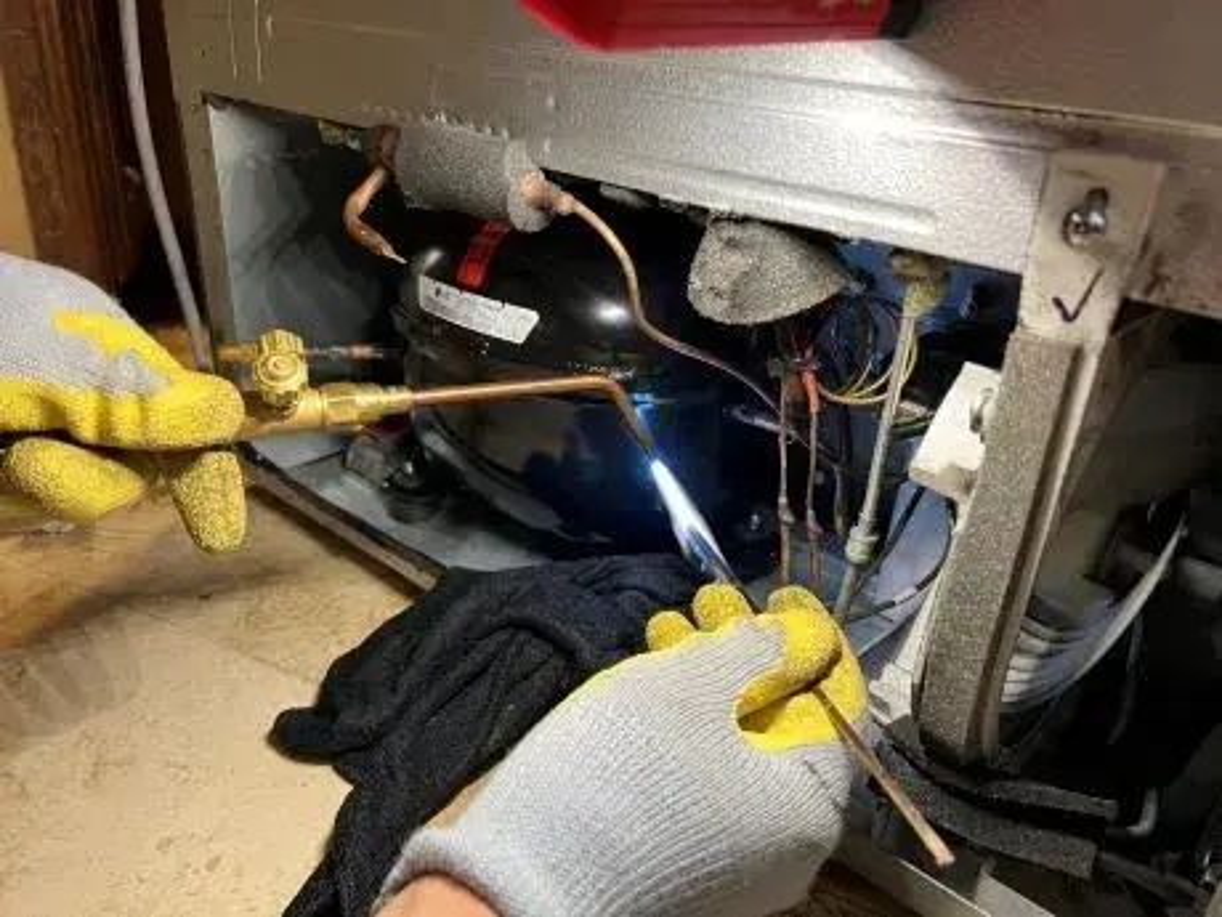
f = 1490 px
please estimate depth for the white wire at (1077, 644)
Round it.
Its depth is about 65 cm.
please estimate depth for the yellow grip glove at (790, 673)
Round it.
Its depth is about 65 cm.
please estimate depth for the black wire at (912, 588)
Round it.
Its depth is about 74 cm.
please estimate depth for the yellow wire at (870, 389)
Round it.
Its depth is about 74 cm.
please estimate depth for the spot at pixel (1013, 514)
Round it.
Its depth is about 57 cm.
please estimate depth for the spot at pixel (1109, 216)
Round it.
Its depth is about 52 cm.
